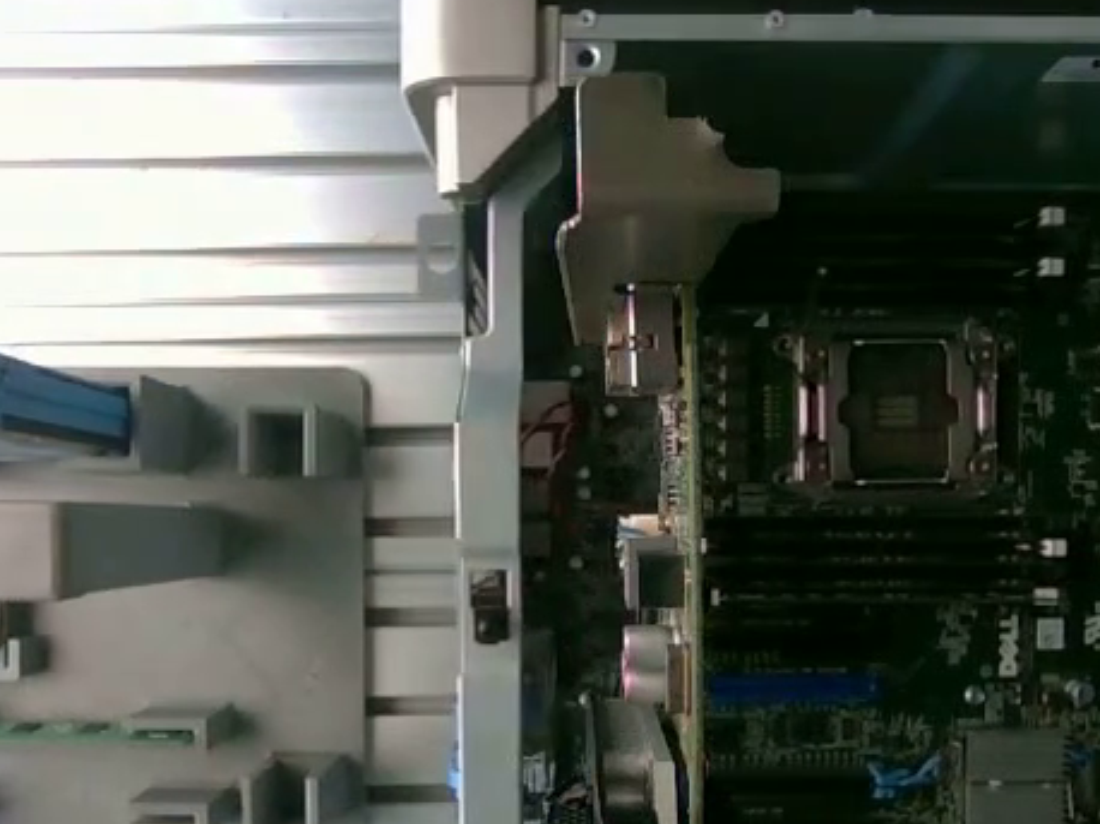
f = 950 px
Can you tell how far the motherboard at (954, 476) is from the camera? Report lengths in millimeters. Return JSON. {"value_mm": 396}
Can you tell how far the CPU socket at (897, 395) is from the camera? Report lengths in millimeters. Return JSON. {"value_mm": 397}
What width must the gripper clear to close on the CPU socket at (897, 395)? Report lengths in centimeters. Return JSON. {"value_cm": 8.3}
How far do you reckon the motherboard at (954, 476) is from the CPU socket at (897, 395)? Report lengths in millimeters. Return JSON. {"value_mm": 42}
